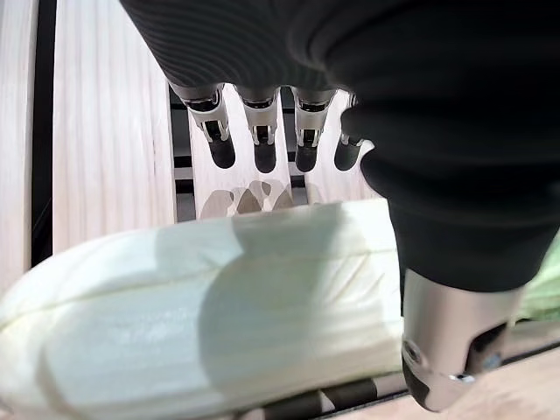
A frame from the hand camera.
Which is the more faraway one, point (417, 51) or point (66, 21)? point (66, 21)
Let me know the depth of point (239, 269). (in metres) approx. 0.115 metres
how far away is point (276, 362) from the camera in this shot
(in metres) approx. 0.104 metres
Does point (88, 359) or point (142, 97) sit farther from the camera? point (142, 97)
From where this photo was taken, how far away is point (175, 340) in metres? approx. 0.108 metres
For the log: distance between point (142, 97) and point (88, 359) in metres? approx. 0.138 metres
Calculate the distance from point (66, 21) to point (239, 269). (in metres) approx. 0.177 metres
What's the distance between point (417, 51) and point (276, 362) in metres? approx. 0.103 metres
